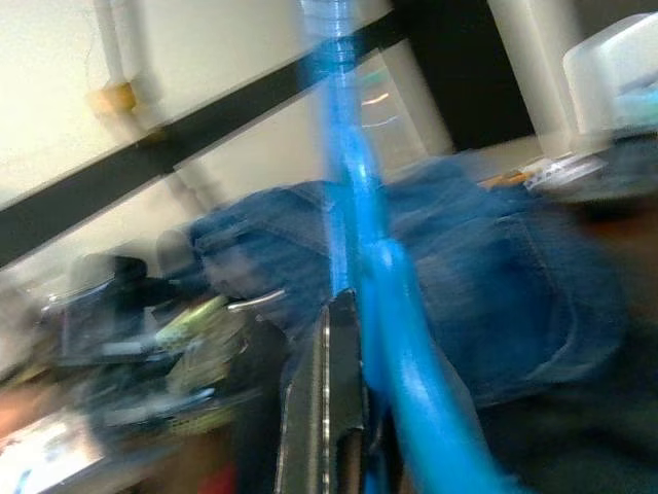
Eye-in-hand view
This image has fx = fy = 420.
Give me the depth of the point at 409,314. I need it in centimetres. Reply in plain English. From the viewpoint of this photo, the point at 409,314 is 7.0 centimetres away.
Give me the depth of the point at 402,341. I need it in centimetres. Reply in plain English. The point at 402,341 lies at roughly 6.8 centimetres from the camera.
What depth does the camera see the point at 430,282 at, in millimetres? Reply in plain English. The point at 430,282 lies at roughly 274 millimetres from the camera.
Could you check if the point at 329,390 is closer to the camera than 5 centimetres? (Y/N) N
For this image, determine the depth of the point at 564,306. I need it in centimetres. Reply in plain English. From where the picture was taken, the point at 564,306 is about 27.3 centimetres away.
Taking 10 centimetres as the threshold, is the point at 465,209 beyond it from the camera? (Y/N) Y
